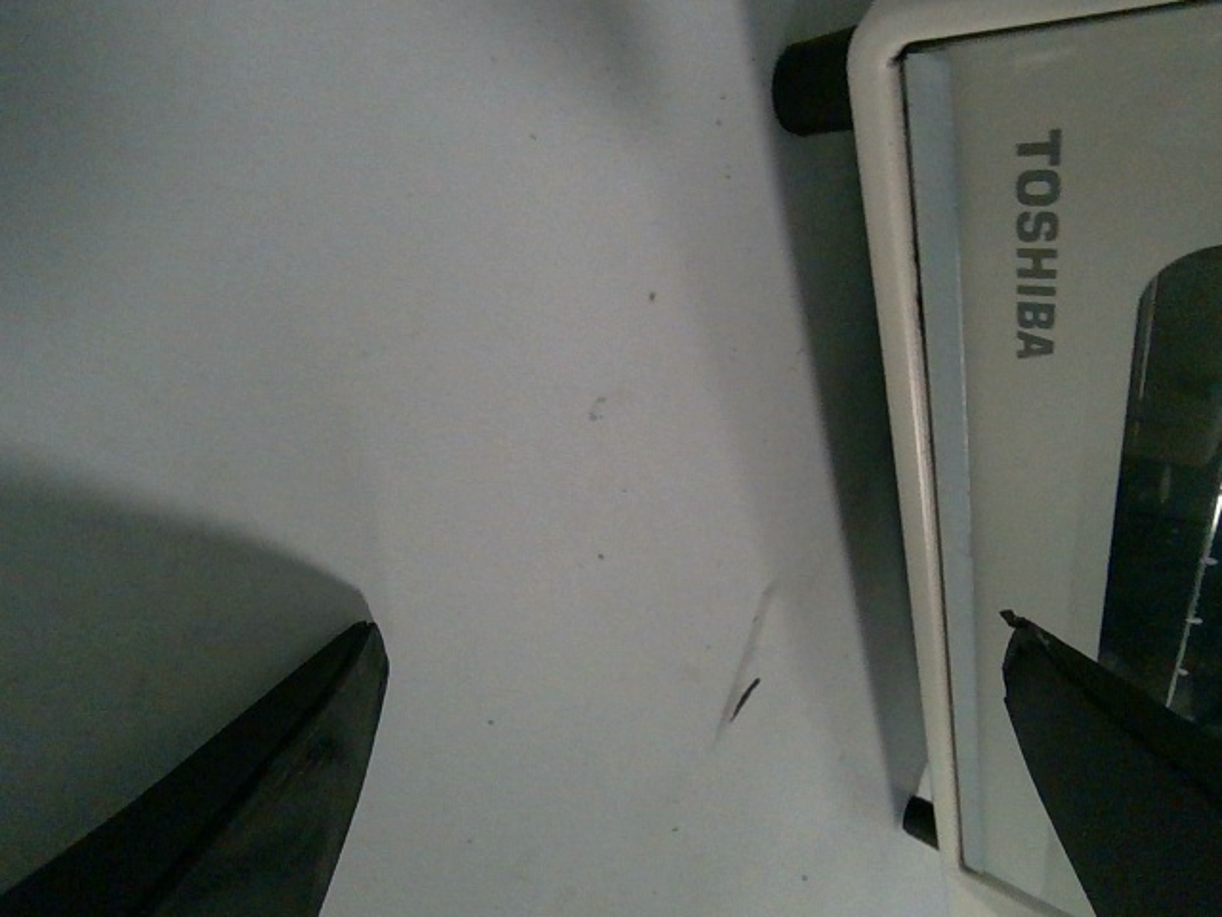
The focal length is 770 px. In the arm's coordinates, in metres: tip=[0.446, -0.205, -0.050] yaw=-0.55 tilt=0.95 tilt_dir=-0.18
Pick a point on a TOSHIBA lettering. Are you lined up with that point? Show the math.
TOSHIBA lettering: pixel (1032, 245)
Where the gripper would land if lowered straight down: (522, 580)
Error right in the image: about 0.061 m
Error up in the image: about 0.052 m
Image right, in the arm's axes = (cos(yaw), sin(yaw)) = (cos(-0.55), sin(-0.55)) = (0.853, -0.523)
Image up, in the arm's axes = (-sin(yaw), cos(yaw)) = (0.523, 0.853)
Move = error right * image right + error up * image up = 0.061 * (0.853, -0.523) + 0.052 * (0.523, 0.853) = (0.079, 0.012) m
New position = tip + move = (0.446, -0.205) + (0.079, 0.012) = (0.525, -0.193) m
Length of the move = sqrt(0.079^2 + 0.012^2) = 0.080 m
Lined up (within 0.02 m)? 0.080 >= 0.02, so no
